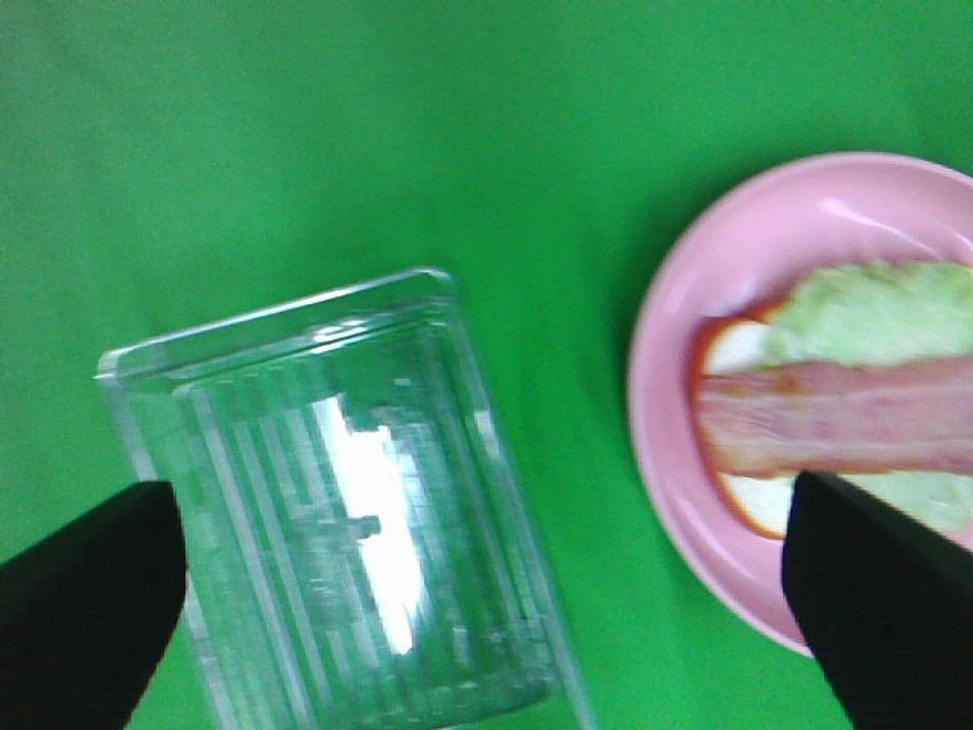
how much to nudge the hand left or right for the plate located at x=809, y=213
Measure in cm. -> 14.4 cm right
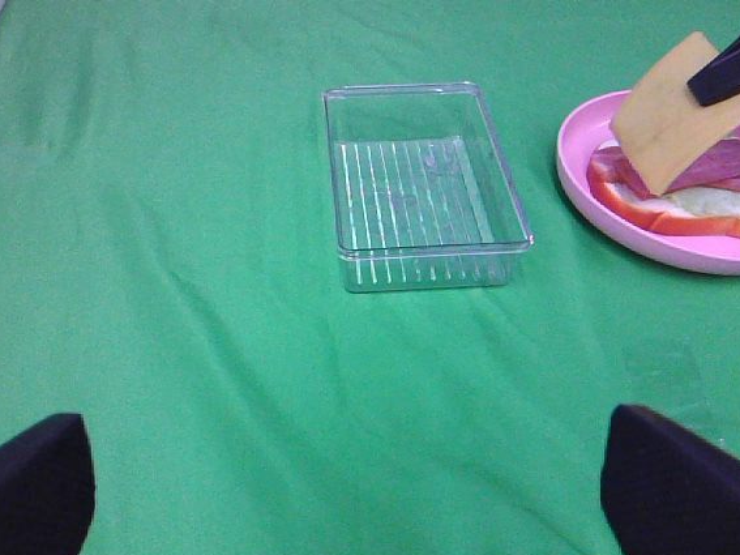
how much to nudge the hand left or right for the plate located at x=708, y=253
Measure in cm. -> 25.6 cm right
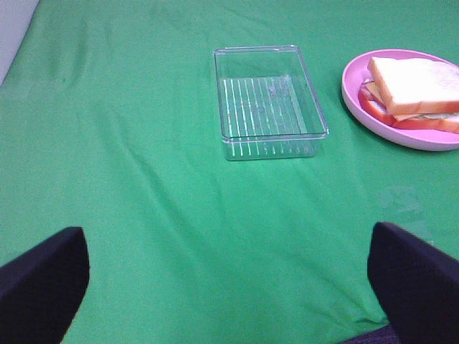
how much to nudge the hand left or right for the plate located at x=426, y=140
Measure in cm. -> 25.7 cm right
